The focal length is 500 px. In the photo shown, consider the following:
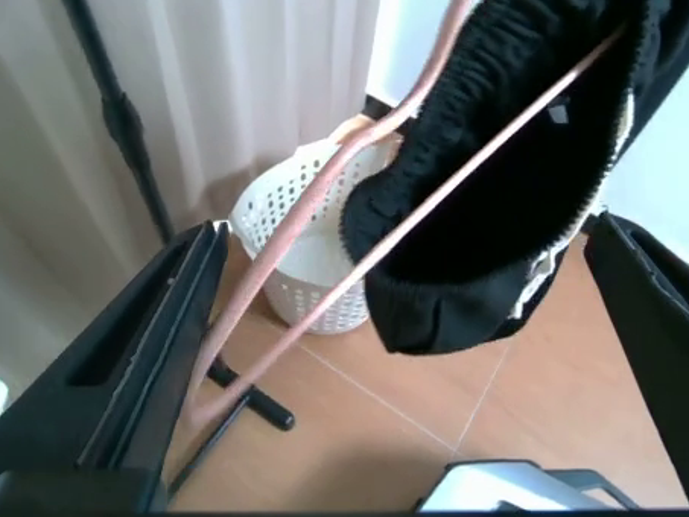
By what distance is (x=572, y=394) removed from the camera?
1243mm

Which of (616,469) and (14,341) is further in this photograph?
(616,469)

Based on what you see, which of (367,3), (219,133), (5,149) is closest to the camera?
(5,149)

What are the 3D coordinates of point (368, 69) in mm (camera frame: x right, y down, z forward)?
(78, -609, 1602)

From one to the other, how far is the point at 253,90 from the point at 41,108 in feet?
1.566

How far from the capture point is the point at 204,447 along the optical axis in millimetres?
1131

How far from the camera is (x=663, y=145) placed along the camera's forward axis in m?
1.193

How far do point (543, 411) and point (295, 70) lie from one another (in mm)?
1043

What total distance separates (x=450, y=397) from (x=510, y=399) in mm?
151

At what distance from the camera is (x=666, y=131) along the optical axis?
116.9cm

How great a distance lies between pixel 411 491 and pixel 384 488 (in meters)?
0.062

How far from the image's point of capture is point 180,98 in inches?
37.39

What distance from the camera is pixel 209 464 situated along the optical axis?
112.8cm

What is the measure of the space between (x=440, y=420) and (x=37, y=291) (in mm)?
900

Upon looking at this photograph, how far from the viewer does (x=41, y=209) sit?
2.785 ft

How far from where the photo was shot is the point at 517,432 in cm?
118.7

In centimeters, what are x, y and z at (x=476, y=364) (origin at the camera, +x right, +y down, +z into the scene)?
(34.4, 27.5, 128.9)

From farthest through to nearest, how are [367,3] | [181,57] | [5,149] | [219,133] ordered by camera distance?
1. [367,3]
2. [219,133]
3. [181,57]
4. [5,149]

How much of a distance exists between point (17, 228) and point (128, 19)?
38.2 centimetres

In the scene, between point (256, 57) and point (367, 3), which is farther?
point (367, 3)

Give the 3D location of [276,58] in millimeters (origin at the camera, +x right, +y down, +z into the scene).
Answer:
(-154, -453, 1136)

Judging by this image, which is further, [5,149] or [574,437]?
[574,437]

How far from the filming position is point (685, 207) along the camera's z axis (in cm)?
125.2
